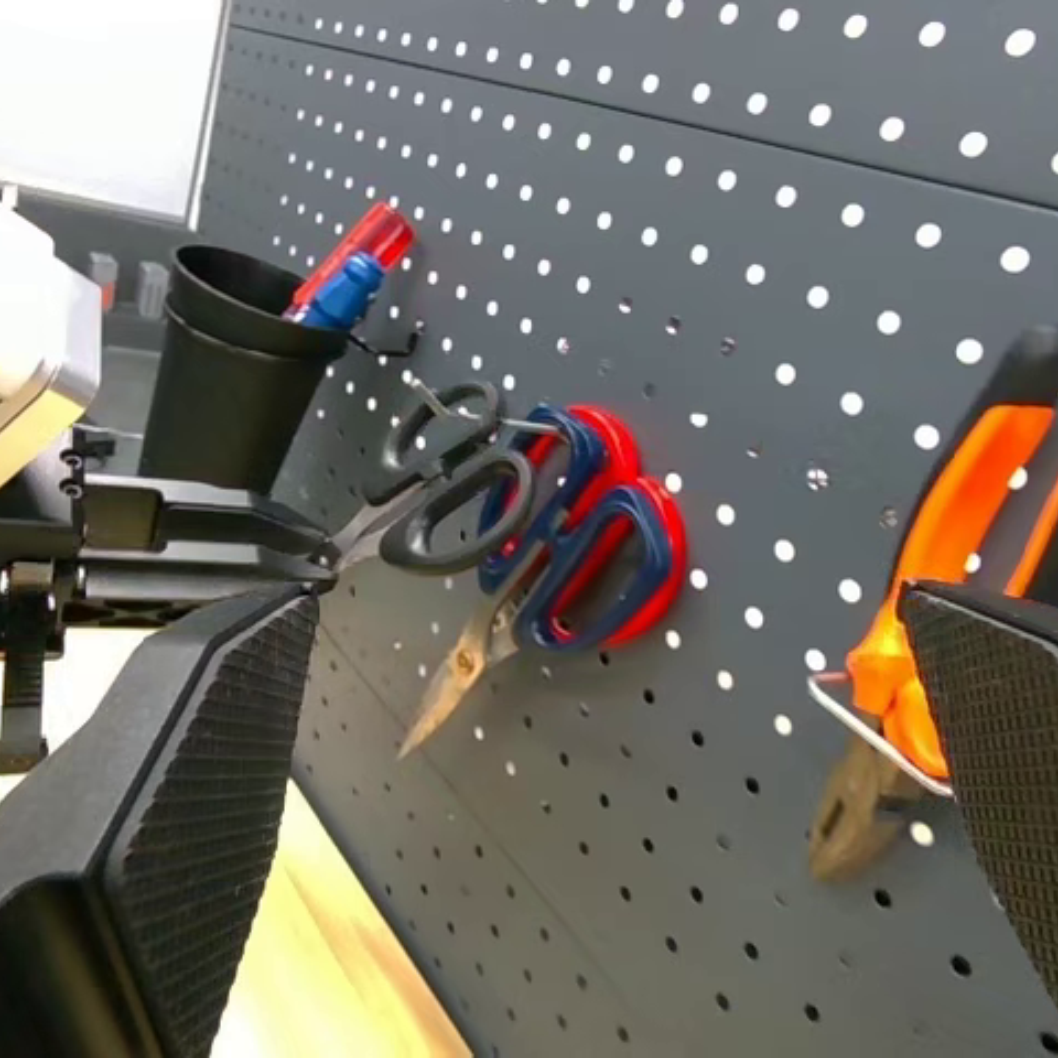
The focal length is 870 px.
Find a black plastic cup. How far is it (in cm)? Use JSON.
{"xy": [239, 369], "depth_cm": 38.1}
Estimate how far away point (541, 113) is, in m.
0.34
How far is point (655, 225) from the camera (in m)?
0.30
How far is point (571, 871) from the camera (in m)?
0.36
